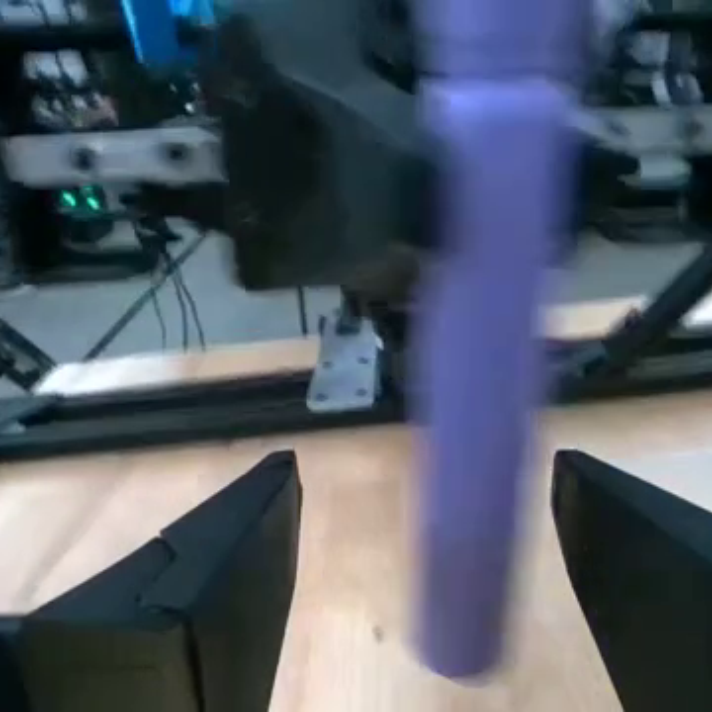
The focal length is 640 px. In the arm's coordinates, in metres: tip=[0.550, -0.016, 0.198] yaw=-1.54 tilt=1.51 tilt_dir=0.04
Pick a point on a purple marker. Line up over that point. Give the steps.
Purple marker: pixel (499, 58)
Spot straight below the gripper: (420, 473)
Offset right in the picture ≈ 0.016 m
Offset up in the picture ≈ -0.007 m, ignoring height (the point only appears above the landing spot because of the viewpoint)
Picture right, in the arm's axes = (cos(yaw), sin(yaw)) = (cos(-1.54), sin(-1.54)) = (0.031, -1.000)
Picture up, in the arm's axes = (-sin(yaw), cos(yaw)) = (1.000, 0.031)
Move = offset right × picture right + offset up × picture up = 0.016 × (0.031, -1.000) + (-0.007) × (1.000, 0.031) = (-0.007, -0.016) m
Target = tip + move = (0.550, -0.016) + (-0.007, -0.016) = (0.543, -0.032) m
Length of the move = √((-0.007)² + (-0.016)²) = 0.017 m
Lined up before the move (within 0.02 m)? 0.017 < 0.02, so yes
